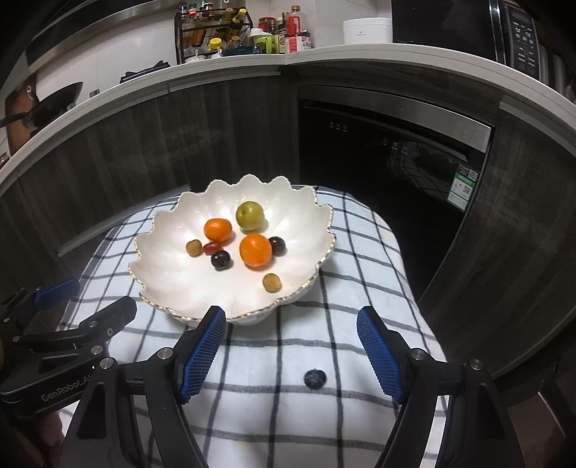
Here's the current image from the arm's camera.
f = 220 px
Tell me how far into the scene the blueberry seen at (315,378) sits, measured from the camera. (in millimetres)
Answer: The depth is 178 millimetres.
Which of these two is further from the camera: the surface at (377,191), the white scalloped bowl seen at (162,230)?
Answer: The surface at (377,191), it's more distant.
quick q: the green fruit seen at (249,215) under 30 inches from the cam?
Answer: yes
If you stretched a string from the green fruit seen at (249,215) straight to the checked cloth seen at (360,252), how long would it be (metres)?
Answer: It's about 0.178 metres.
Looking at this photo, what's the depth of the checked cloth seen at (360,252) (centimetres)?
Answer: The camera is 32.0 centimetres from the checked cloth seen at (360,252).
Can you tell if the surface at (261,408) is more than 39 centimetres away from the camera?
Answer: no
